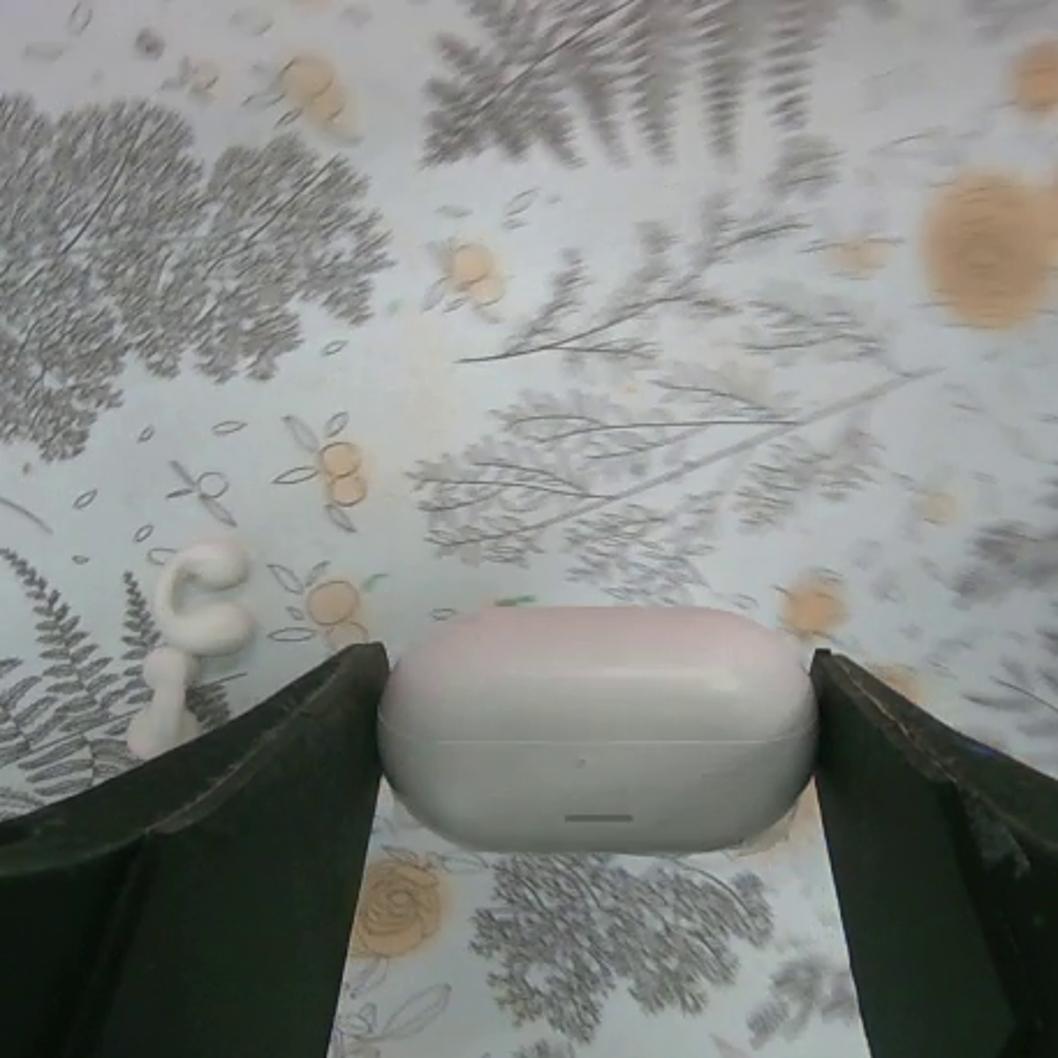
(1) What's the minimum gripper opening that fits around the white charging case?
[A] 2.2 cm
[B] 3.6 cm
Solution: [B] 3.6 cm
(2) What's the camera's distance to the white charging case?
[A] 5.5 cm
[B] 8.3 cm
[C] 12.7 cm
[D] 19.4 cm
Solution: [C] 12.7 cm
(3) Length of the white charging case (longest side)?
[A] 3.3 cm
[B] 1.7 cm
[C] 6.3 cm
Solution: [C] 6.3 cm
